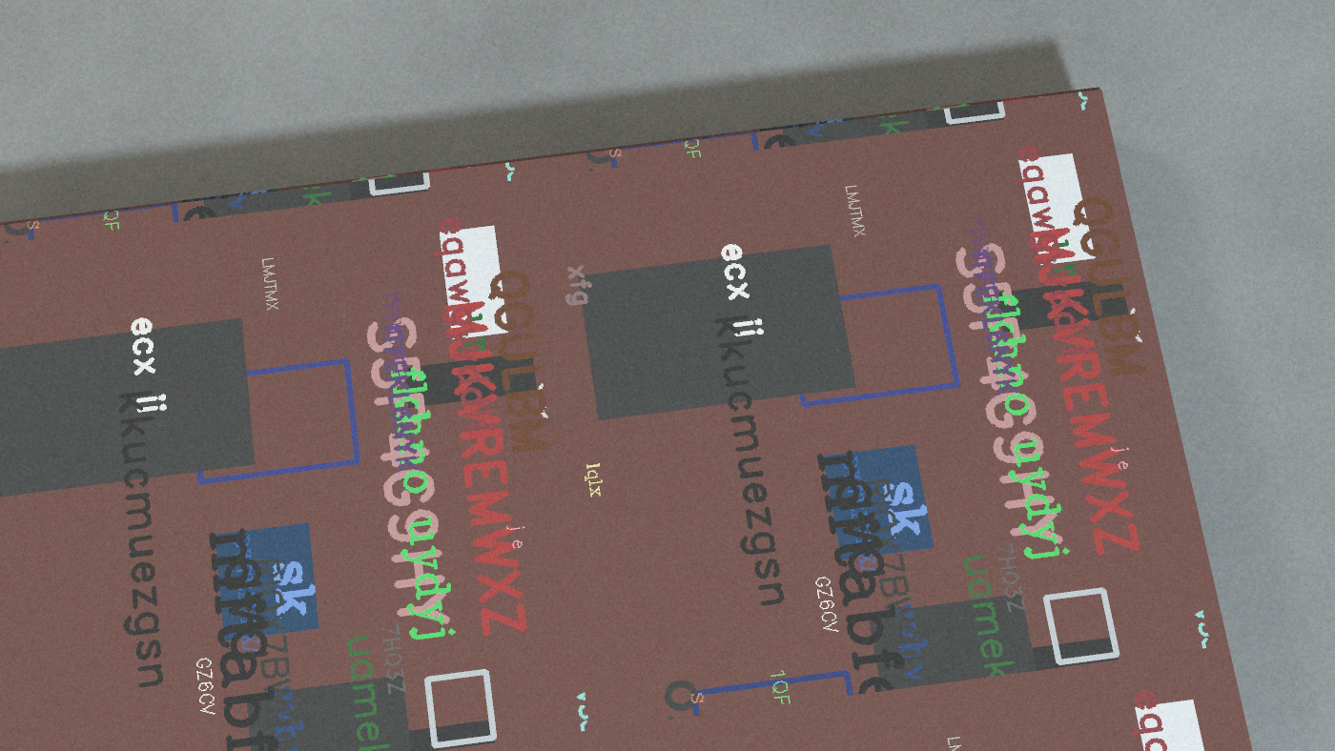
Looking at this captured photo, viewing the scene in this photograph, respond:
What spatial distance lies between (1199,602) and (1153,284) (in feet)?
0.189

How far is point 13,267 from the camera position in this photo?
0.450 m

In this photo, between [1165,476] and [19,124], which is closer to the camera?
[1165,476]

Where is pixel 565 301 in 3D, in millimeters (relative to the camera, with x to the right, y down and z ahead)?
(-14, -10, 447)

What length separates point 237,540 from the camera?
1.418 feet

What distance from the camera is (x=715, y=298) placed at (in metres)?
0.448

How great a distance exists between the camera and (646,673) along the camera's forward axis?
0.424 meters

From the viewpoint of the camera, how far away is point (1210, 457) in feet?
1.484

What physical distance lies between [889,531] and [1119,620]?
33 mm

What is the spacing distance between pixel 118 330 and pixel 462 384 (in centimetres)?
5.0

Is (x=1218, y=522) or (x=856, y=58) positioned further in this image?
(x=856, y=58)

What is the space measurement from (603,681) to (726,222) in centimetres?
7.2

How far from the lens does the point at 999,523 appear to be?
0.433 metres

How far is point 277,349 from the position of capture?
444 millimetres

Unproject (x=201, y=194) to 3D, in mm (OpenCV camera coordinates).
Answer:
(-70, -27, 472)

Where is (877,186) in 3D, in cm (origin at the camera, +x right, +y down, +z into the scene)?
(3.0, -2.7, 45.5)

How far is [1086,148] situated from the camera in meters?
0.458

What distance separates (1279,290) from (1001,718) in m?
0.086

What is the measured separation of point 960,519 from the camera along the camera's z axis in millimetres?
433

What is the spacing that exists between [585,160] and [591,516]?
2.20 inches
